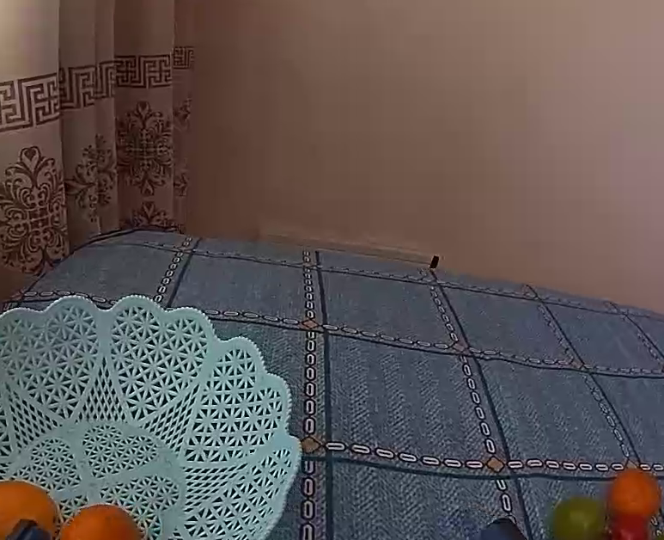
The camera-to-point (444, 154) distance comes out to 1.14 m.
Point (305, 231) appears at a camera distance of 1.21 m.
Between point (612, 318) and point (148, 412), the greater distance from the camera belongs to point (612, 318).
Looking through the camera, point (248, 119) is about 1.09 m away.
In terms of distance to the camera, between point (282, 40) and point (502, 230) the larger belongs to point (502, 230).
